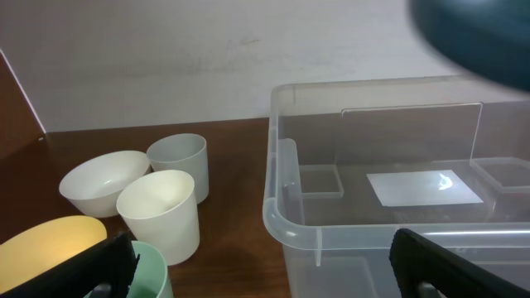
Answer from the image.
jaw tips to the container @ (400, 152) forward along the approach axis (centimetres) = 28.9
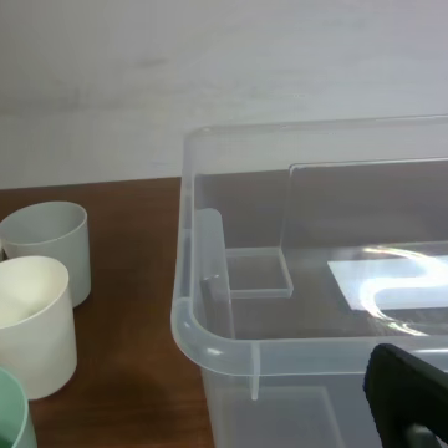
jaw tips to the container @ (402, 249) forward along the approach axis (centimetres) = 28.8
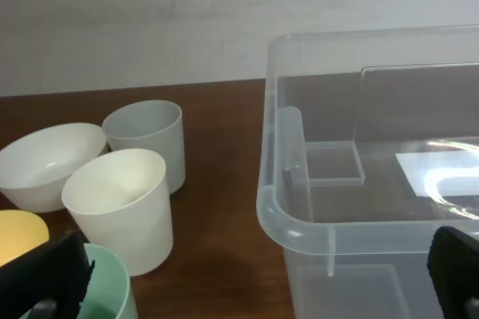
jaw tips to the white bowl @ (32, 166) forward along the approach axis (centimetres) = 26.8
